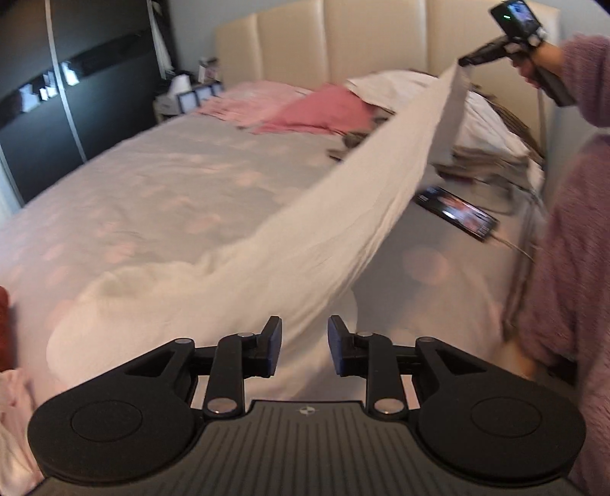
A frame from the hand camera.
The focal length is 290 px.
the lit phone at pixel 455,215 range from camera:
45.6 centimetres
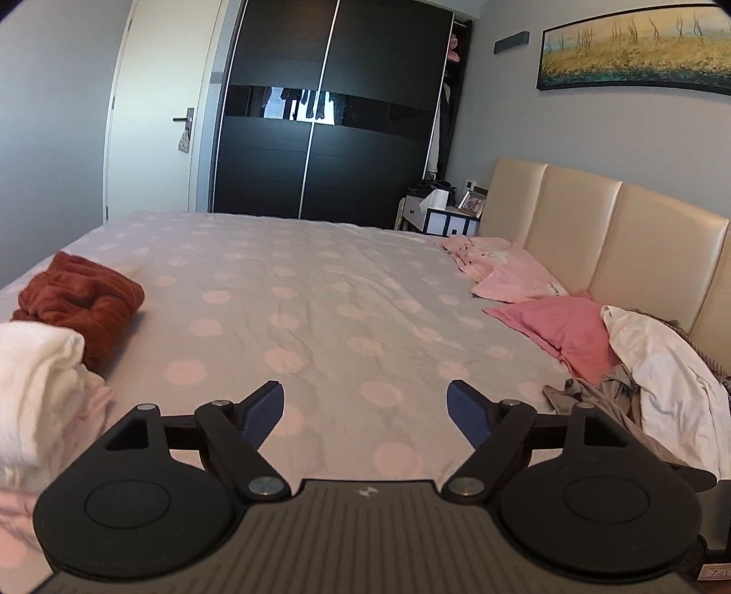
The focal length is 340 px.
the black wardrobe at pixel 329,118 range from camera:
228.9 centimetres
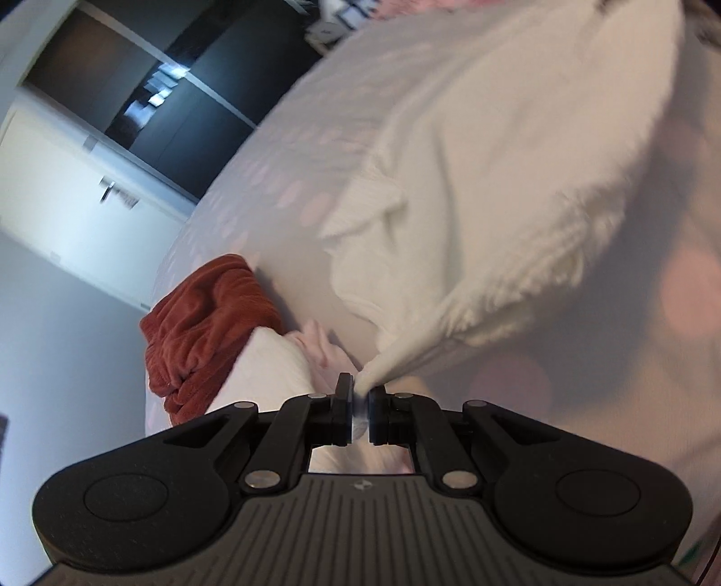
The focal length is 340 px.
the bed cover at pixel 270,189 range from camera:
78.9 centimetres
